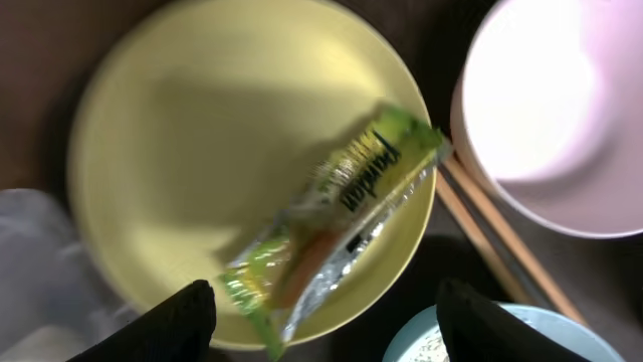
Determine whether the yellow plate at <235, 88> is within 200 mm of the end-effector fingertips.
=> yep
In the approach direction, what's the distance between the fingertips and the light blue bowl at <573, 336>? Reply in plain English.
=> Moving straight along its axis, the tool tip reaches the level of the light blue bowl at <573, 336> after 33 mm.
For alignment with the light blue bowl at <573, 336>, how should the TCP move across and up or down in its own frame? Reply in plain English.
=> To line the gripper up with the light blue bowl at <573, 336> in its own frame, it should move 116 mm right and 58 mm down.
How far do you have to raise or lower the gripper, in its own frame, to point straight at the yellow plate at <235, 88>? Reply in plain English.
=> The up/down move of the end effector in its own frame that lines it up with the yellow plate at <235, 88> is 38 mm up.
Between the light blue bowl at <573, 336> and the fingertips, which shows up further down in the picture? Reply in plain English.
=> In the picture, the light blue bowl at <573, 336> appears further down.
